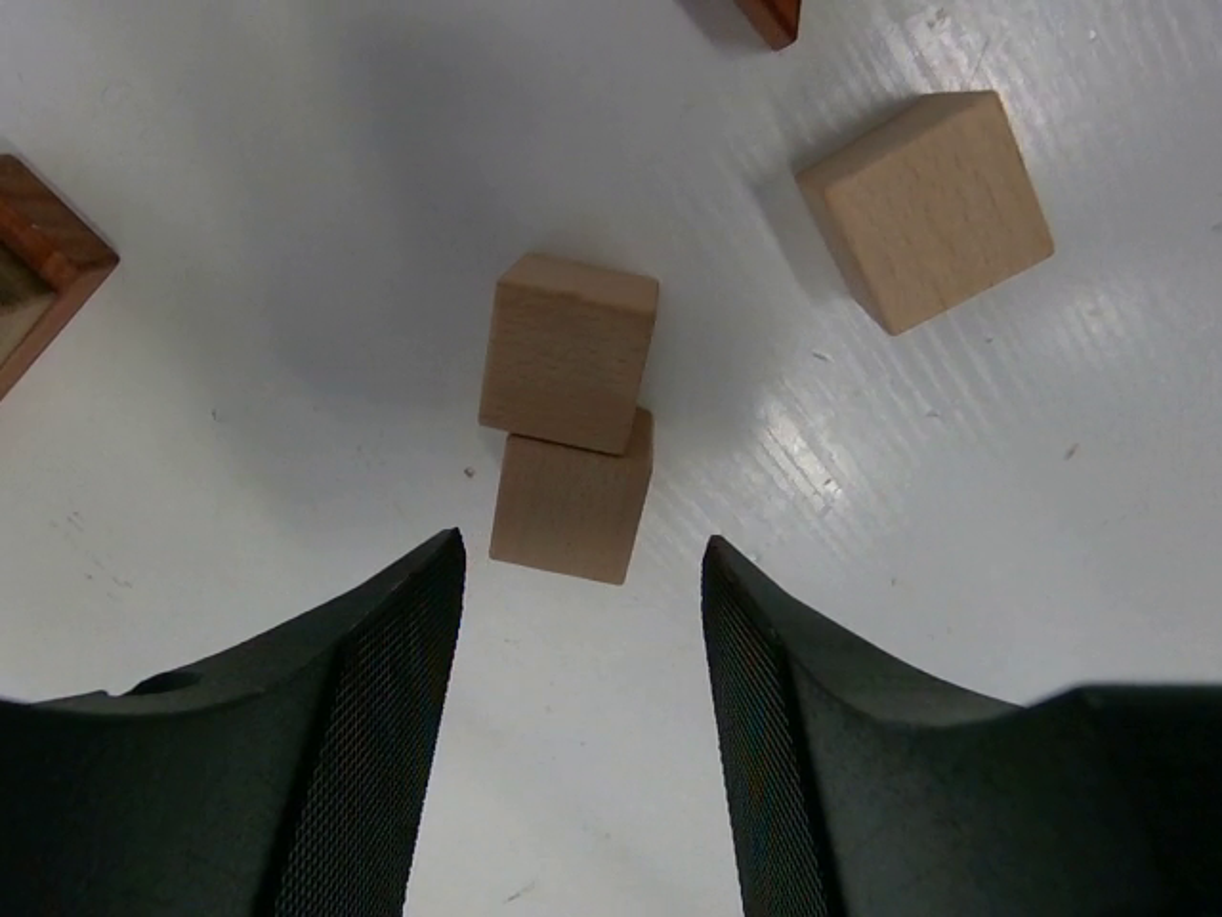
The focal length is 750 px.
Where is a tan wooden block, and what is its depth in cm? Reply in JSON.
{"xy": [569, 339], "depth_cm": 13.7}
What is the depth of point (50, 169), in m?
0.158
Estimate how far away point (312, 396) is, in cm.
17.8
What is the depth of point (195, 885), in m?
0.062
